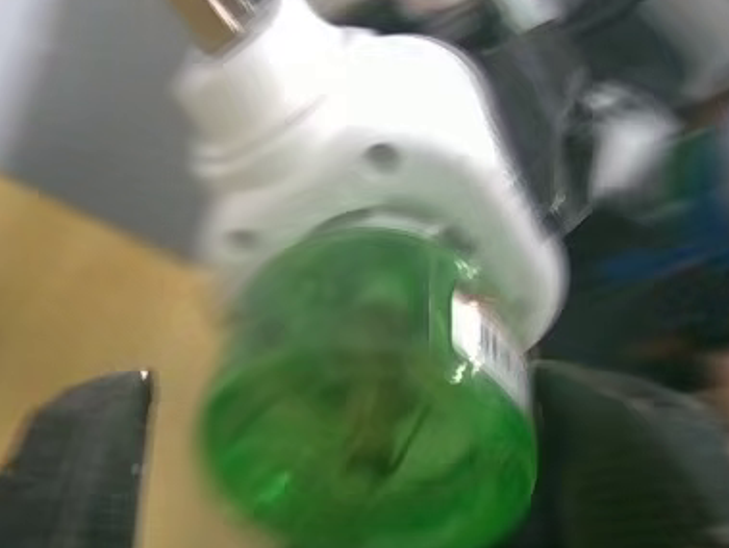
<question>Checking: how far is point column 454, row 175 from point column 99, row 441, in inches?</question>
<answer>Roughly 2.8 in in a straight line.</answer>
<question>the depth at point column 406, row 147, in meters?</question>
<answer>It's roughly 0.119 m from the lens.</answer>
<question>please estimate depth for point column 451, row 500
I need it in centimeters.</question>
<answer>Its depth is about 9.6 cm.</answer>
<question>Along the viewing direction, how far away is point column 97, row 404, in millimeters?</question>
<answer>Point column 97, row 404 sits about 84 mm away.</answer>
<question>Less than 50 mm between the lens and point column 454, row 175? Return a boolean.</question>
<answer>False</answer>
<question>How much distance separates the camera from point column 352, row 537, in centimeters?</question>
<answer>10.1 cm, roughly.</answer>
